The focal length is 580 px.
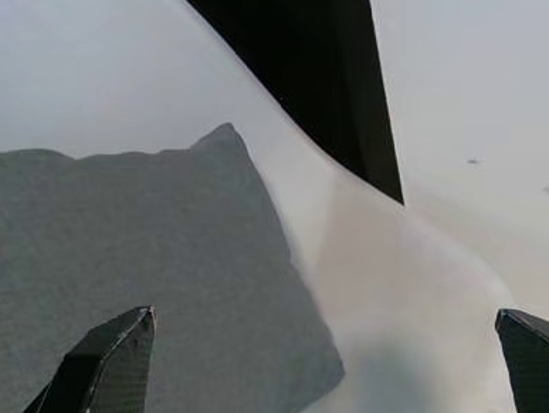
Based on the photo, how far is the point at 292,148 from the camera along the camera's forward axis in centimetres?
65.4

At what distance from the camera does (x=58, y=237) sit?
375 millimetres

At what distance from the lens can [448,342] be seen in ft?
1.591

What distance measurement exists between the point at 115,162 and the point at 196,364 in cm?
16.7

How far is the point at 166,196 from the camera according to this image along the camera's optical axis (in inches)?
18.34

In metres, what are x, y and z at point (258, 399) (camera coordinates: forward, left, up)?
(0.437, 0.013, -0.150)

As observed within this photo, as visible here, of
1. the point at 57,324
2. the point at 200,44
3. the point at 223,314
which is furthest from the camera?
the point at 200,44

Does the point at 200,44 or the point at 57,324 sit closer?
the point at 57,324

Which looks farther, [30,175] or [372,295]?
[372,295]

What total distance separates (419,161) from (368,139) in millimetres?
66

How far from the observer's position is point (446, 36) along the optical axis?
551mm

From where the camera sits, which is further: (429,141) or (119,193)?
(429,141)

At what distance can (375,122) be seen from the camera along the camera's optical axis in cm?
62.9

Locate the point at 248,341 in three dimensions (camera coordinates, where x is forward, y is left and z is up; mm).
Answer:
(449, 21, -107)

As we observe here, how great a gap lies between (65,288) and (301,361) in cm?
20.3

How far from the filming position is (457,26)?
0.542 m

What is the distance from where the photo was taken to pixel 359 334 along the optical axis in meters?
0.519

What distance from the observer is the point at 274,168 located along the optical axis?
0.644 m

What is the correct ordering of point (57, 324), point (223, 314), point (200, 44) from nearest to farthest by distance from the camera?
point (57, 324) < point (223, 314) < point (200, 44)

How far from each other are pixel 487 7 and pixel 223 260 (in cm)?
32.6

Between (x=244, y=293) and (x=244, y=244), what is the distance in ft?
0.147

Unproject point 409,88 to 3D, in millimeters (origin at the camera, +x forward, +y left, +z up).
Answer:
(596, -137, 120)

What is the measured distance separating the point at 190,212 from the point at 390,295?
202mm
